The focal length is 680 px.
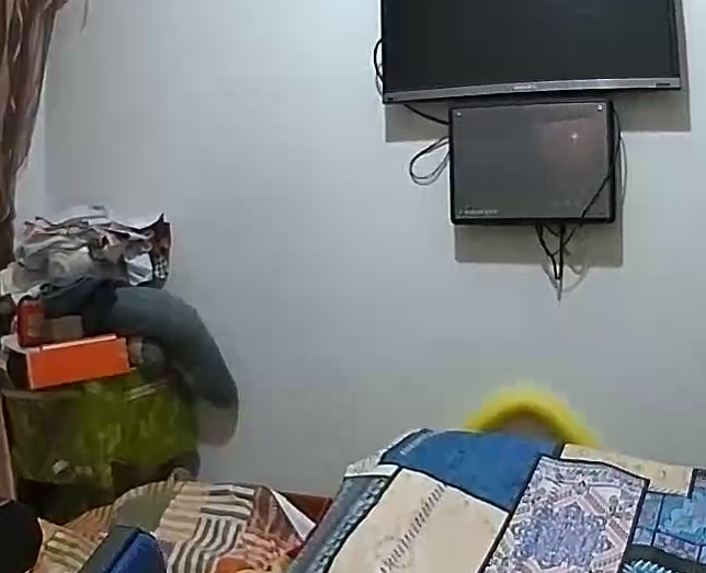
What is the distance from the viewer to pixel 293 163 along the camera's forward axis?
1851 millimetres

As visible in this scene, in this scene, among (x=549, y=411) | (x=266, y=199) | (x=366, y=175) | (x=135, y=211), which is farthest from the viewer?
(x=135, y=211)

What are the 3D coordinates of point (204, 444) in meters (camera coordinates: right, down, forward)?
(-0.478, 0.489, 2.073)

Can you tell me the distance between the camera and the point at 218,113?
1.946 metres

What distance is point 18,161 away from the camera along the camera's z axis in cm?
216.7

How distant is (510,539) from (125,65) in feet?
6.335

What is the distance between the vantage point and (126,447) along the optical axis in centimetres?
171.8

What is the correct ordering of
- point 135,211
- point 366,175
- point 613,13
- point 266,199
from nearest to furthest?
point 613,13, point 366,175, point 266,199, point 135,211

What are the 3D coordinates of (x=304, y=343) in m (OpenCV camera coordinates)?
(-0.137, 0.157, 1.883)

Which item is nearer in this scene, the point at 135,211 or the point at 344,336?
the point at 344,336

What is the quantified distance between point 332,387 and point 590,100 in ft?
3.322

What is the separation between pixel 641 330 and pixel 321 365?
0.860m

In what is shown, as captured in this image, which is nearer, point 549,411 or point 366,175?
point 549,411

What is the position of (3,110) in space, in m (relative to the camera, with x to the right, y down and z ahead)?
(-1.201, -0.615, 2.041)

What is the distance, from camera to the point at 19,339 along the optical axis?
5.668 ft

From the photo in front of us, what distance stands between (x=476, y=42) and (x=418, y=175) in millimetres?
372

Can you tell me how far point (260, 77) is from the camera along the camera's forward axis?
1.879m

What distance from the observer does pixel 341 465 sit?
1.873 metres

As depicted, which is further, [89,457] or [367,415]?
[367,415]

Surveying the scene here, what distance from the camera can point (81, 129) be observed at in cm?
219.5

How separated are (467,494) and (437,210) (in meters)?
0.935

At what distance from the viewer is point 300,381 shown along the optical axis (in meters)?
1.899

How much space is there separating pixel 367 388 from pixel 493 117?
0.783m
